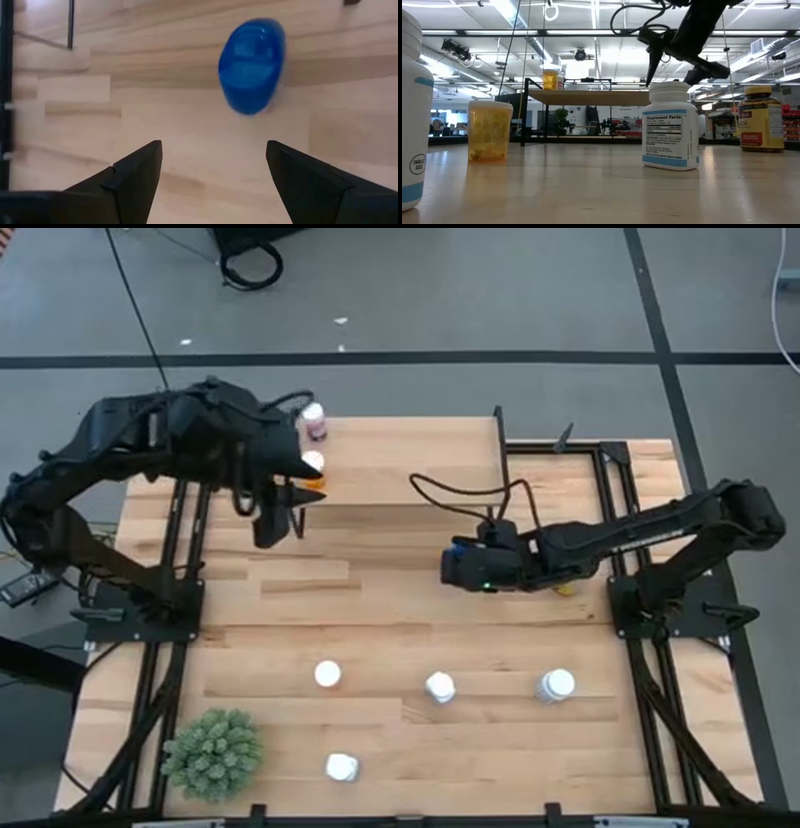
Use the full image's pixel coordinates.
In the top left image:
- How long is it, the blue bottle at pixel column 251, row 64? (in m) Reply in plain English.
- The span of the blue bottle at pixel column 251, row 64 along its longest direction is 0.065 m.
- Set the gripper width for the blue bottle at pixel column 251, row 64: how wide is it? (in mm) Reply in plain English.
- From the image, the width of the blue bottle at pixel column 251, row 64 is estimated at 42 mm.
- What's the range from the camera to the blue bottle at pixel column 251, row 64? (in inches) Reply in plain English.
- The range from the camera to the blue bottle at pixel column 251, row 64 is 5.0 in.
